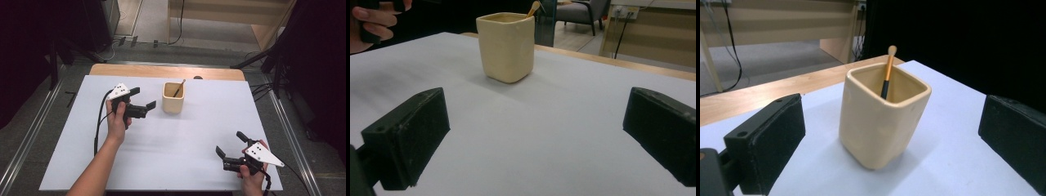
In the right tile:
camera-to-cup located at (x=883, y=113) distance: 6.8 inches
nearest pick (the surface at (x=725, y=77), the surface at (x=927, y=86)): The surface at (x=927, y=86)
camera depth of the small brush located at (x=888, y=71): 9.3 inches
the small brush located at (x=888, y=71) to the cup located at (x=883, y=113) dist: 3.2 inches
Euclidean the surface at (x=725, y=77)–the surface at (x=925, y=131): 69.6 inches
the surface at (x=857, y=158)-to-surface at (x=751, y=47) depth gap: 70.0 inches
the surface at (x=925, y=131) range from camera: 12.4 inches
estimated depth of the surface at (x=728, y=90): 53.0 inches
